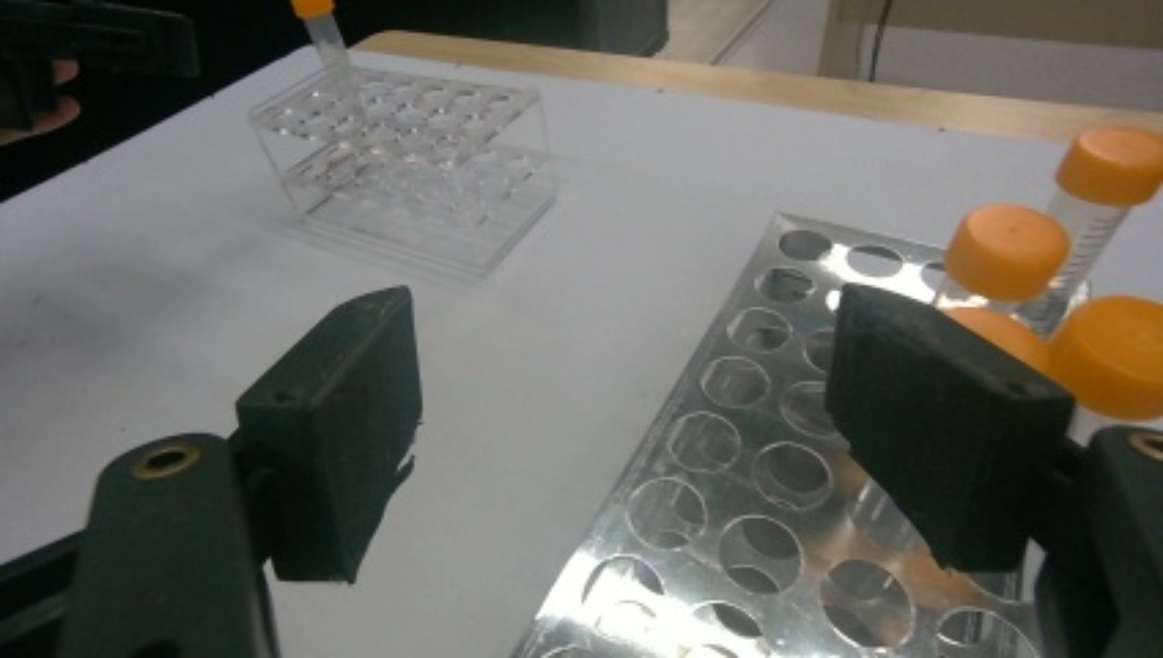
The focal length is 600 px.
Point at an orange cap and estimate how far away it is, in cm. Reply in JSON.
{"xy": [1109, 335], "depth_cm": 10.3}
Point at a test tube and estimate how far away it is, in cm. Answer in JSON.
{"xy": [1109, 176], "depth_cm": 14.4}
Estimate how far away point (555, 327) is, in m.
0.301
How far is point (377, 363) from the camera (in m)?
0.084
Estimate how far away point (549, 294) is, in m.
0.319
